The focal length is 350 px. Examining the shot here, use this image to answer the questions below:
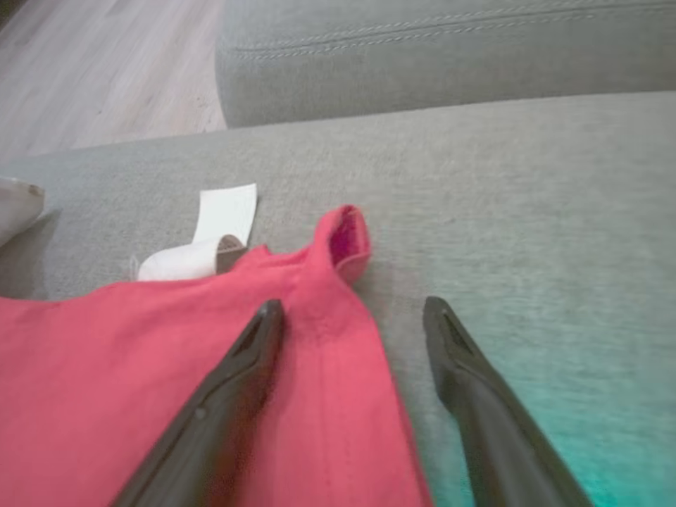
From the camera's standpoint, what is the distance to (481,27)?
244 mm

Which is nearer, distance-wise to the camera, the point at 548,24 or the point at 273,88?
the point at 548,24

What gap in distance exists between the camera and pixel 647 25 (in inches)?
8.33

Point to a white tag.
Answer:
(224, 210)

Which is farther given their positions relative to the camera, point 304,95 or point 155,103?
point 155,103

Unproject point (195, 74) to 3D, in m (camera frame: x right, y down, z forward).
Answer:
(-0.388, -0.487, 0.988)

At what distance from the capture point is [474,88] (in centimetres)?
26.0

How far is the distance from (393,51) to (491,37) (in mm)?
69

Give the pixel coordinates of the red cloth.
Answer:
(72, 393)

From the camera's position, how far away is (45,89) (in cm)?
125.4

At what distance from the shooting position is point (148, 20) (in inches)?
49.93

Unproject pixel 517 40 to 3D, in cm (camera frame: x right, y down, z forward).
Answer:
(12.1, -14.4, 23.9)

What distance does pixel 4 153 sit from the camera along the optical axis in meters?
1.119

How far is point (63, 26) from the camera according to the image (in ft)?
4.970

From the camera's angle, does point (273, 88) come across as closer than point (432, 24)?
No

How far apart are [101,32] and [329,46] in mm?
1532

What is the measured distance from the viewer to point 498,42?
9.58 inches

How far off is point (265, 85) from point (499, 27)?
189 millimetres

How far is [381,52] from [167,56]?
1073 millimetres
